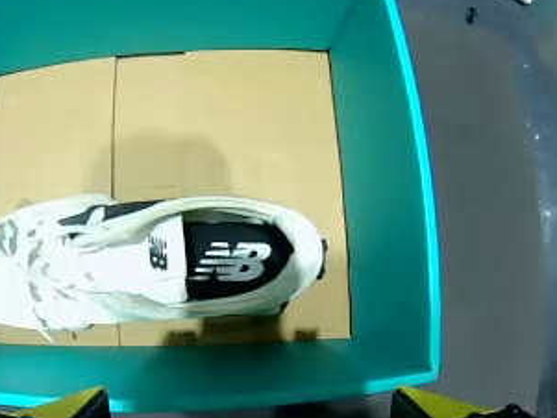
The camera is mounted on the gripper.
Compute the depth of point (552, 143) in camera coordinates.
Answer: approximately 145.6cm
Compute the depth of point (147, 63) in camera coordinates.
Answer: approximately 34.9cm
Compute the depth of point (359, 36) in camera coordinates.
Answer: approximately 30.4cm
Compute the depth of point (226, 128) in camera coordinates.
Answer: approximately 35.4cm
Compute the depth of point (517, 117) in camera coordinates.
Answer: approximately 44.1cm
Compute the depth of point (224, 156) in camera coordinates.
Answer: approximately 35.1cm
